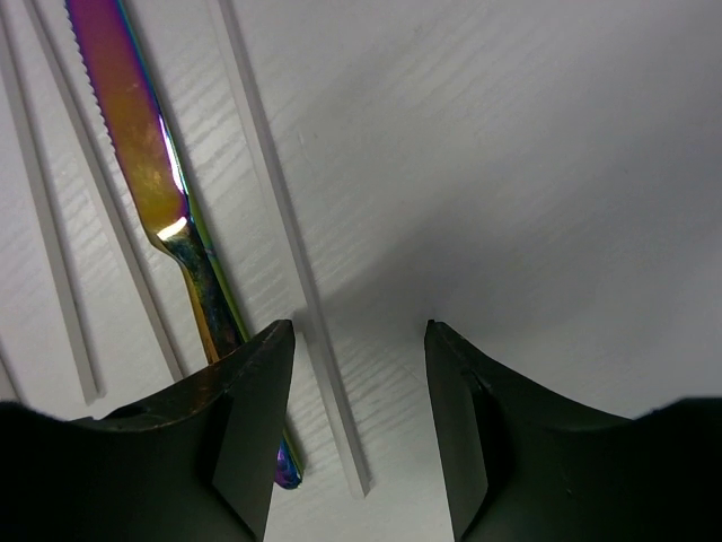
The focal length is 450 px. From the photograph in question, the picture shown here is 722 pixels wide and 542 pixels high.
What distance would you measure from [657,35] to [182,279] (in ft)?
0.53

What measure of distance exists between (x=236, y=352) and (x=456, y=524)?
6.7 centimetres

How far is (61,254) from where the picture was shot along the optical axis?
15.3 cm

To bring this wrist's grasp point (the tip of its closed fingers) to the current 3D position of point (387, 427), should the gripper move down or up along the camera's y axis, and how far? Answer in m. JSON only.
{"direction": "down", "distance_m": 0.037}

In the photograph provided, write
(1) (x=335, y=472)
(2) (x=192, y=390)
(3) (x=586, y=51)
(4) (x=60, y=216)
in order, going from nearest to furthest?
(2) (x=192, y=390) → (3) (x=586, y=51) → (4) (x=60, y=216) → (1) (x=335, y=472)

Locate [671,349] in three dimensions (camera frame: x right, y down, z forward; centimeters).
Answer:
(10.4, 2.7, 14.6)

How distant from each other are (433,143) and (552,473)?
0.10 m

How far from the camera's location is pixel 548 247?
0.457 feet

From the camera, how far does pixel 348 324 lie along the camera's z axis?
15.2 cm

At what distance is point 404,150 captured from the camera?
134 millimetres

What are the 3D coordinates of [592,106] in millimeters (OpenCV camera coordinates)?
(68, -47, 127)

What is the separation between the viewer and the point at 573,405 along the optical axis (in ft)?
0.25

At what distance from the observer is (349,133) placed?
13.4cm

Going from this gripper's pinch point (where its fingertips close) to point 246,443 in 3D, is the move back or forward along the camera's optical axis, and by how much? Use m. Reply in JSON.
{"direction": "back", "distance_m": 0.055}

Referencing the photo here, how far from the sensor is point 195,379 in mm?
93

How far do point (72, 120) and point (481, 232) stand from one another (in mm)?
134

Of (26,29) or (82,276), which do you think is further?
(82,276)

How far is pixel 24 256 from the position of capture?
6.07 inches

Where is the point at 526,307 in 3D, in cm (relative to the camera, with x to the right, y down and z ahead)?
(5.6, 1.3, 14.5)

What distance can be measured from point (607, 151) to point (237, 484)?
132 mm

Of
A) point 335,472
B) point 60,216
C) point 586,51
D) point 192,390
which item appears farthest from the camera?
point 335,472

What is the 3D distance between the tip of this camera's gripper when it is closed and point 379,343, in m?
0.01

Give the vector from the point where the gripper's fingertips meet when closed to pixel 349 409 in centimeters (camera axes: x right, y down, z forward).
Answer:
(-0.3, 3.0, 1.2)

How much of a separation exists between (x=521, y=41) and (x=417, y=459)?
0.14 meters

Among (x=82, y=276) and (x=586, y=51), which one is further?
(x=82, y=276)

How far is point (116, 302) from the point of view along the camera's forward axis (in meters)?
0.16
